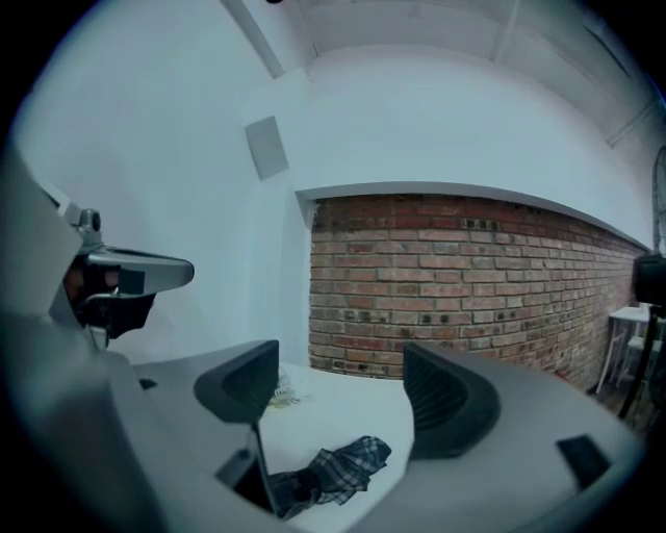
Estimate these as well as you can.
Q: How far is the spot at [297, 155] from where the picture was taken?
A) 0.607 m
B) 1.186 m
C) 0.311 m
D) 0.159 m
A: A)
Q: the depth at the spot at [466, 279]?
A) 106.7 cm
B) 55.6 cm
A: B)
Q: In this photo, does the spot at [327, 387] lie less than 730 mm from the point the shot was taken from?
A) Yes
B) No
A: A)
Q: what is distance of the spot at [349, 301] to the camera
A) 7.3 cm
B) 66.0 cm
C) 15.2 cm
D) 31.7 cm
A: B)
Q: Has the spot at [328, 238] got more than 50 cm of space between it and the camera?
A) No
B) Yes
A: B)
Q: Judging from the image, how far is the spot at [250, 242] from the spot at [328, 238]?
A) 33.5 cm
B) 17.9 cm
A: A)
